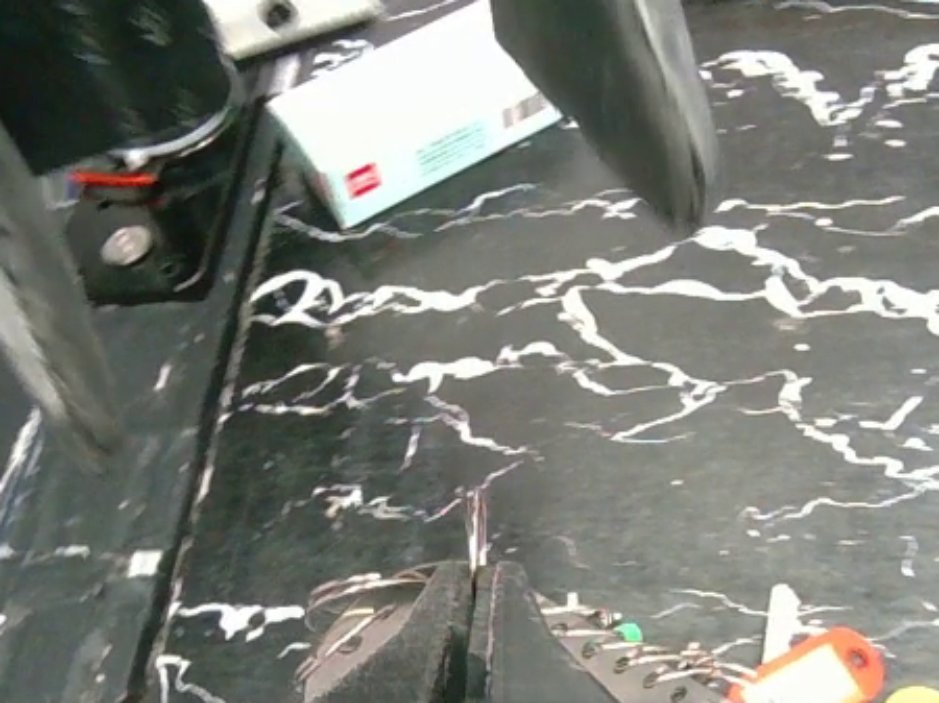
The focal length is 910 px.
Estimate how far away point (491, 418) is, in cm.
31.6
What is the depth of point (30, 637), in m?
0.296
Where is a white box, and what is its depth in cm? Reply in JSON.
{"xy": [397, 119], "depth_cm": 35.5}
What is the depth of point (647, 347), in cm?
32.4
